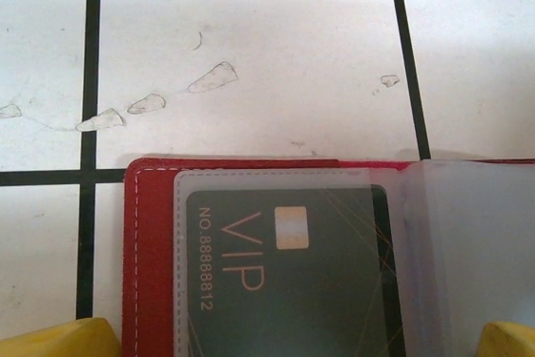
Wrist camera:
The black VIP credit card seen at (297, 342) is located 0.3 cm from the end effector's fingertips.
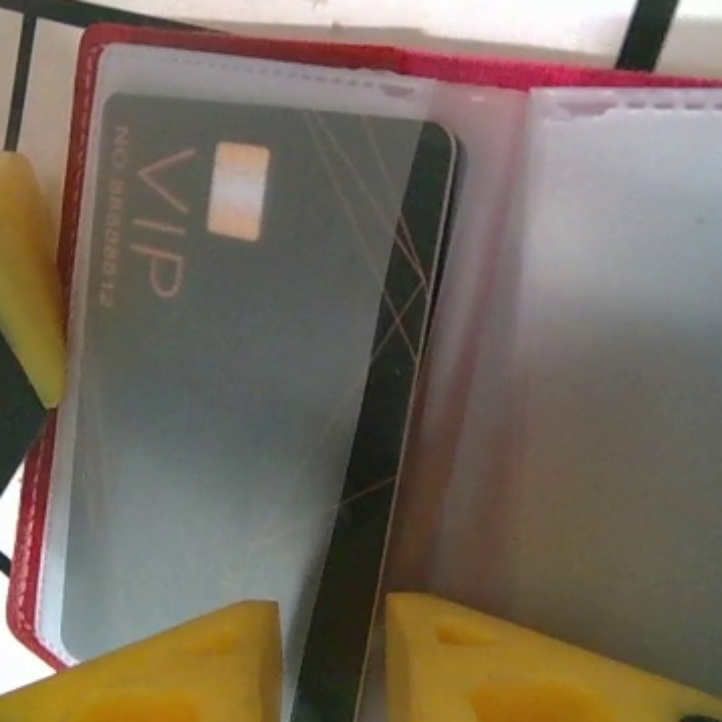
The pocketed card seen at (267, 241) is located 4.8 cm from the end effector's fingertips.
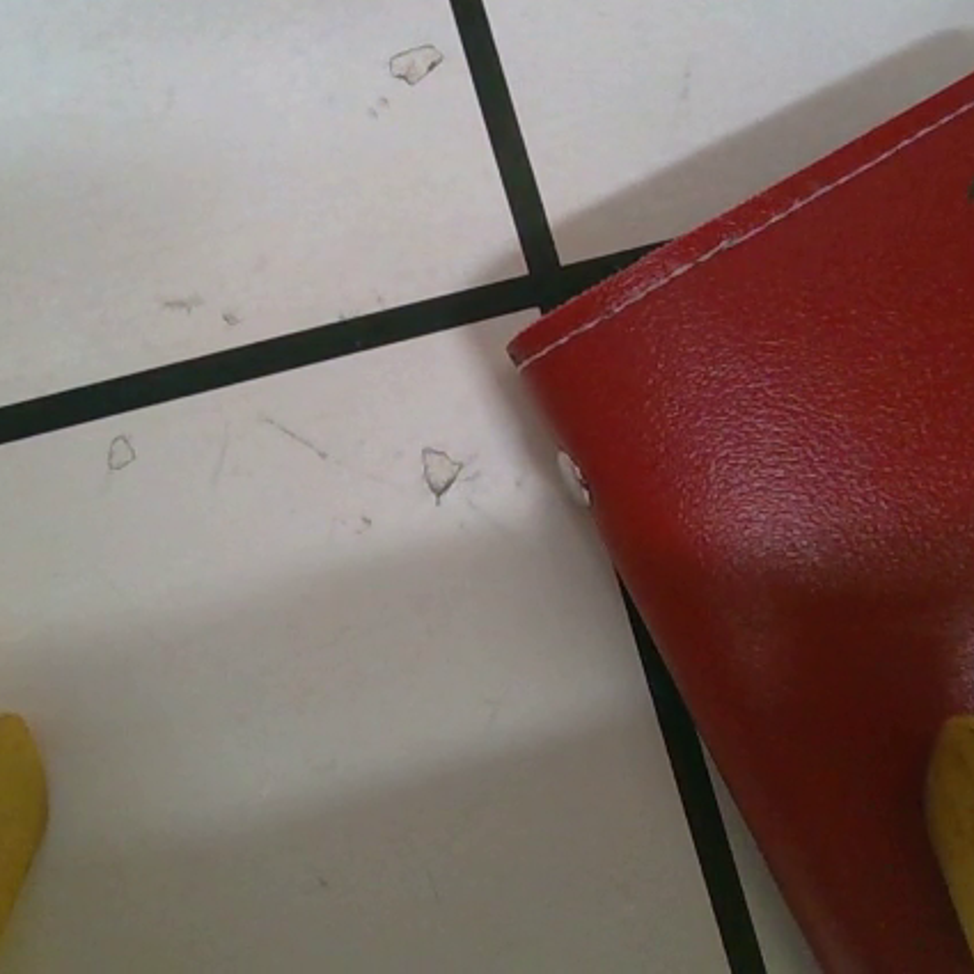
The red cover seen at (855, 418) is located 5.2 cm from the end effector's fingertips.
